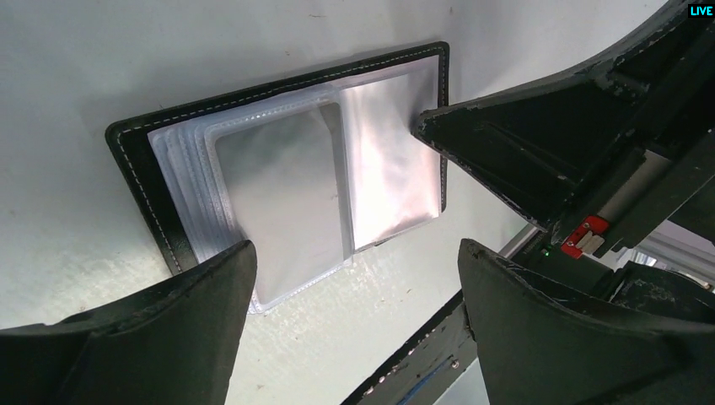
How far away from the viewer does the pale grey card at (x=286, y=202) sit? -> It's roughly 6.2 inches from the lens.
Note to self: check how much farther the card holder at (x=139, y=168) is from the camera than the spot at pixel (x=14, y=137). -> 0.8 inches.
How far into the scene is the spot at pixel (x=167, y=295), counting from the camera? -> Somewhere near 3.5 inches.
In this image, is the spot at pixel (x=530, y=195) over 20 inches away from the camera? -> No
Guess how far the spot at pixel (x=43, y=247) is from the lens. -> Close to 4.8 inches.
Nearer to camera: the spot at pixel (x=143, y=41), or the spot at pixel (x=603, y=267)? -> The spot at pixel (x=143, y=41) is nearer.
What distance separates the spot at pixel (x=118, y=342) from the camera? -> Somewhere near 2.6 inches.
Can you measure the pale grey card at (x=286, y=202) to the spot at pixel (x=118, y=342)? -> Just about 3.9 inches.
